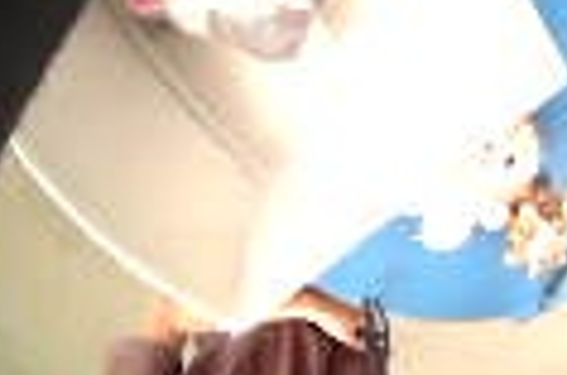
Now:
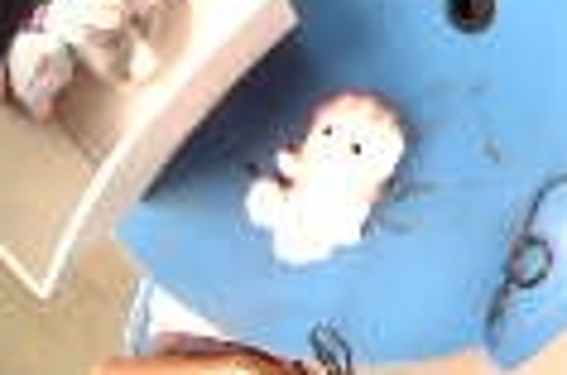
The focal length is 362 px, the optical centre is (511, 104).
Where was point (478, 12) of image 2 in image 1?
out of view
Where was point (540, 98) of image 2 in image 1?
out of view
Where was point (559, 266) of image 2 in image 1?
out of view
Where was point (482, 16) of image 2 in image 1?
out of view
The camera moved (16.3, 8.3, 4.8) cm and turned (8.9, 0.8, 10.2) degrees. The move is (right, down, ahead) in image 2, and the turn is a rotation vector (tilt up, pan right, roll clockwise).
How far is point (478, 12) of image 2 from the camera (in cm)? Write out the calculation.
In image 1: out of view, so can't triangulate
Depth ≈ 45.1 cm
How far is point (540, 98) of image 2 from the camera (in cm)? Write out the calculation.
In image 1: out of view, so can't triangulate
Depth ≈ 52.1 cm
